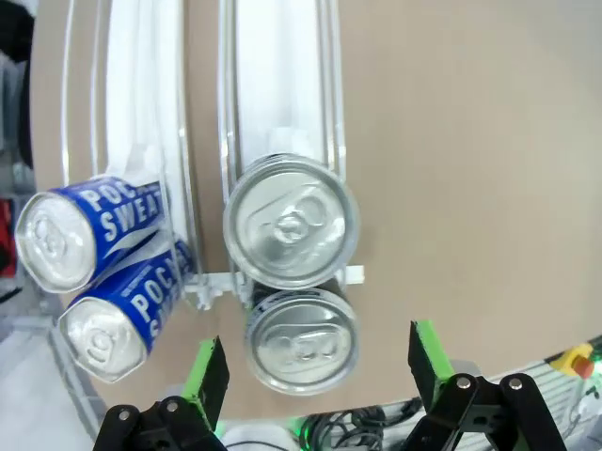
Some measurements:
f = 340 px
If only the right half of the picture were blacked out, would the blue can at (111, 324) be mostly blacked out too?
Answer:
No
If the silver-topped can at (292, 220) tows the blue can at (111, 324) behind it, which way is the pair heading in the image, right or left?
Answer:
Right
